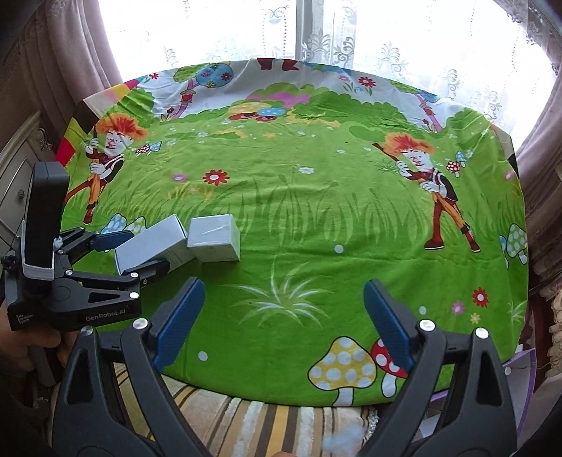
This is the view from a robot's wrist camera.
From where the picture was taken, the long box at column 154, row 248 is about 7in away.
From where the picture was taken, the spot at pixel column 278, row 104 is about 16in away.
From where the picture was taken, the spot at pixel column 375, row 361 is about 7in away.
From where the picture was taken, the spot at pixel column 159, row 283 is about 8in away.
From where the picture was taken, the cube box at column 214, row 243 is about 8in away.
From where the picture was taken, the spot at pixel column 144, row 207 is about 10in away.
